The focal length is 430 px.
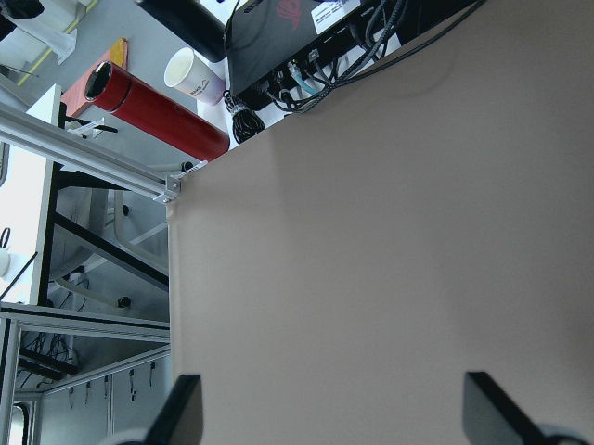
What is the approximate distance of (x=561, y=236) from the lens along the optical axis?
13.48 inches

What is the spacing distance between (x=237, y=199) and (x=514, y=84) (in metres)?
0.340

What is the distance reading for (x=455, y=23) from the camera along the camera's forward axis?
1.501ft

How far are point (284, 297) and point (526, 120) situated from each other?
29.5 cm

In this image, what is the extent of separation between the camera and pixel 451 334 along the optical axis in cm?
36.7

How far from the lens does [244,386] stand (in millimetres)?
468

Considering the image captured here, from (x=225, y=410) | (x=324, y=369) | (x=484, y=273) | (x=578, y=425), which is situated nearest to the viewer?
(x=578, y=425)

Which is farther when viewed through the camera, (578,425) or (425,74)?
(425,74)

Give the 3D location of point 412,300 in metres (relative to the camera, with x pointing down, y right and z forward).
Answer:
(0.070, 0.105, 0.395)

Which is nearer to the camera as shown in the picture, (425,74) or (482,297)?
(482,297)

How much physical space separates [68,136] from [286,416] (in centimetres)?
41.6

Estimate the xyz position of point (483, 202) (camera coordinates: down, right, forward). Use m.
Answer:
(-0.020, 0.166, 0.387)

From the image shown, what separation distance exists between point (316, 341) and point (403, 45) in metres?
0.337

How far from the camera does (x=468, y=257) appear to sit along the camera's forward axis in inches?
14.93

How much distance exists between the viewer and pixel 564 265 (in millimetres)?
334

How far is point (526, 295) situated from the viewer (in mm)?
343

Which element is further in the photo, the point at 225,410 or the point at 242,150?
the point at 242,150

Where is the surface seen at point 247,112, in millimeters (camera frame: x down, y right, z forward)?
(-178, -79, 684)

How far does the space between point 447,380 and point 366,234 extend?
0.514ft

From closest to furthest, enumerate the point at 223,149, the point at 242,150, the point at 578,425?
the point at 578,425
the point at 242,150
the point at 223,149

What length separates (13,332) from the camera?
809 millimetres

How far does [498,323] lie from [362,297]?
12.5 centimetres

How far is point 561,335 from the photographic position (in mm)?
319
